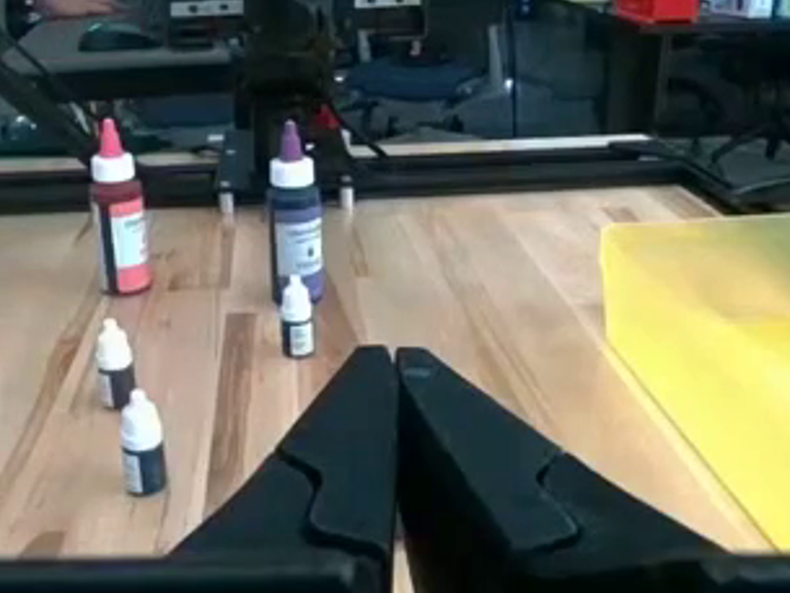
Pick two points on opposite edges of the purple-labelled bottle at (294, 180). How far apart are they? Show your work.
Physical size ≈ 8.6 cm
Opposite edges: (292, 122), (298, 275)
Apparent size = √((298 - 292)² + (275 - 122)²) = 153 px
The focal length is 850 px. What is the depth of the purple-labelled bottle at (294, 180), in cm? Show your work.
Distance from the camera = focal length · physical size / apparent size = 850 · 8.6 / 153 = 47.8 cm
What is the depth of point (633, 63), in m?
2.527
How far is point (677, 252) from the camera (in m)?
0.496
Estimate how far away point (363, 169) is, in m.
0.776
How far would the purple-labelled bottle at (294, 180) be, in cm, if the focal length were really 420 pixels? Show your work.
Distance from the camera = focal length · physical size / apparent size = 420 · 8.6 / 153 = 23.6 cm
